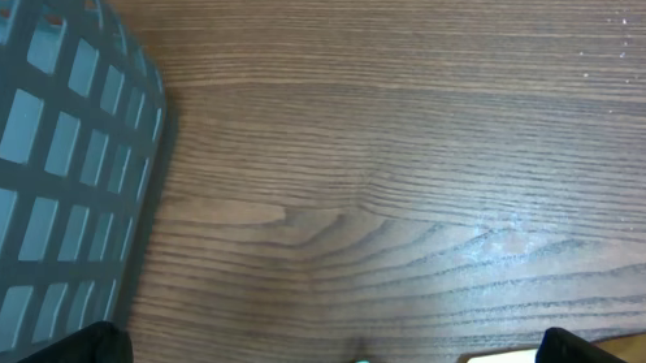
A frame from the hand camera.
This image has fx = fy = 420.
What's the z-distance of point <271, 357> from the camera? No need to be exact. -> 26 cm
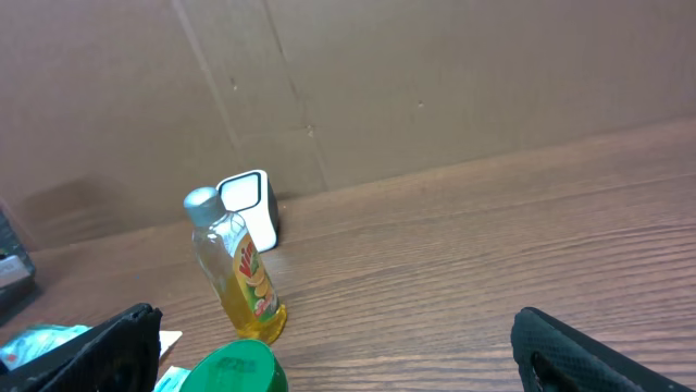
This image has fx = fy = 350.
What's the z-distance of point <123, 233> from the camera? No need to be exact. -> 76 cm
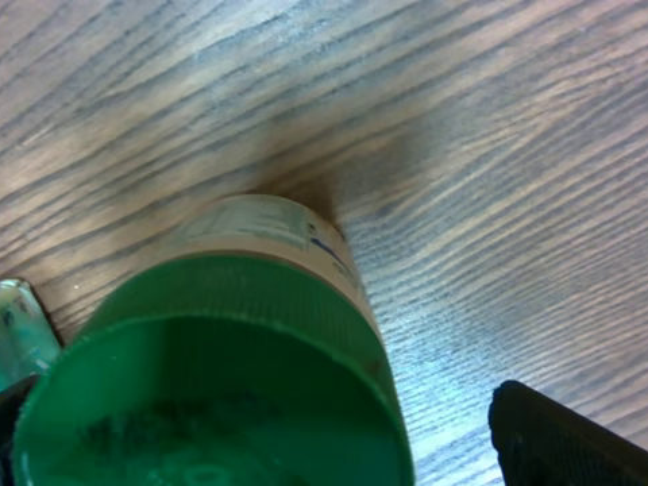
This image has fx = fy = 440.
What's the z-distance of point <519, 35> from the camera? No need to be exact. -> 13 cm
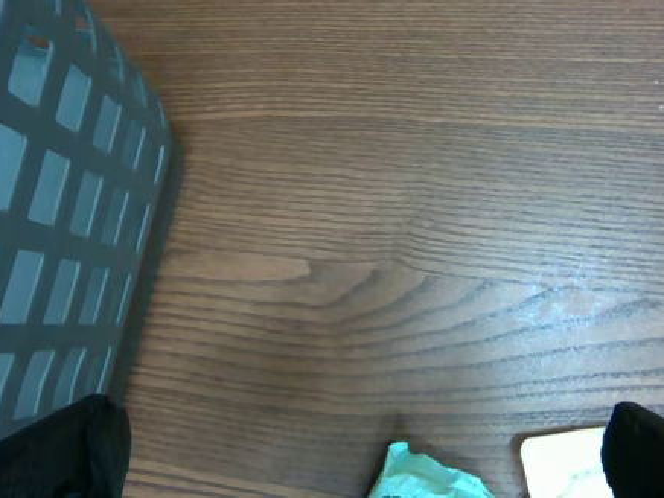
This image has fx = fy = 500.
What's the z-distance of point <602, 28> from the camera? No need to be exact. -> 28 cm
